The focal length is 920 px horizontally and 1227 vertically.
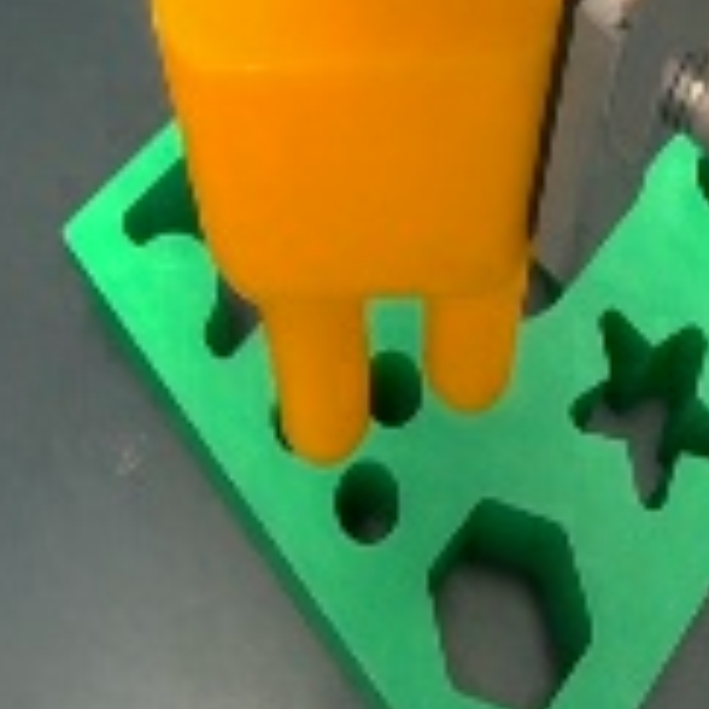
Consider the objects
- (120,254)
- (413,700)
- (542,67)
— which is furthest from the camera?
(120,254)

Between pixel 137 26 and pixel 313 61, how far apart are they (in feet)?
1.14

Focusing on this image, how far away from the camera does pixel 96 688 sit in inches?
13.43

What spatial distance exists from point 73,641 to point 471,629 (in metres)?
0.15

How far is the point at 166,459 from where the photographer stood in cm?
36.7

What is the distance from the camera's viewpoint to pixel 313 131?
0.398ft

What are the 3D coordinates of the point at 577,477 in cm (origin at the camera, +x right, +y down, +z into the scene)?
(7.5, 3.1, 31.2)

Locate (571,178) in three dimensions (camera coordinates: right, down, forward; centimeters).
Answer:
(3.0, -1.8, 12.3)

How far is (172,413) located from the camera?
13.54 inches

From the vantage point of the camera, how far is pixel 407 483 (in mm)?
312

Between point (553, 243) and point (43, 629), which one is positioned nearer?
point (553, 243)

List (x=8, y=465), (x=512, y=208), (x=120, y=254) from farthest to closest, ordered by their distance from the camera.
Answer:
(x=8, y=465) > (x=120, y=254) > (x=512, y=208)

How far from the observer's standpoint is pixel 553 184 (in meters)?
0.13

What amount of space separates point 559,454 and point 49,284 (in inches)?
8.61

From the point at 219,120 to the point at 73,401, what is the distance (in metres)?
0.27

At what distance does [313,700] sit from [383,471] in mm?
72

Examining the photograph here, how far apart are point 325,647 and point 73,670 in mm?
92

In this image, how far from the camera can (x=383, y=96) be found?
0.12 metres

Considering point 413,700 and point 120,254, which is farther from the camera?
point 120,254

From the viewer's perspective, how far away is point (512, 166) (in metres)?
0.13

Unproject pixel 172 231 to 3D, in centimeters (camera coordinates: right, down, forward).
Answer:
(-7.5, -3.8, 37.6)

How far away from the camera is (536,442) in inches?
12.45

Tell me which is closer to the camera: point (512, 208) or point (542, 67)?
point (542, 67)
